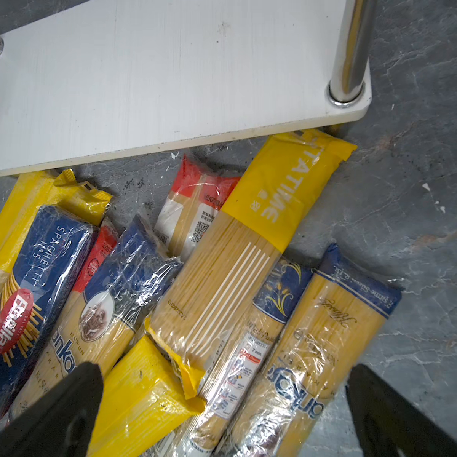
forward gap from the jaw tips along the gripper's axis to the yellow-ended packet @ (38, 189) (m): 0.29
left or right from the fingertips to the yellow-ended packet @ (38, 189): left
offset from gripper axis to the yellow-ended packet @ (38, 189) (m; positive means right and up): (-0.26, -0.03)
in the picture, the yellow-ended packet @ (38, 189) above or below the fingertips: above
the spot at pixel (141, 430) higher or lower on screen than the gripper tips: lower
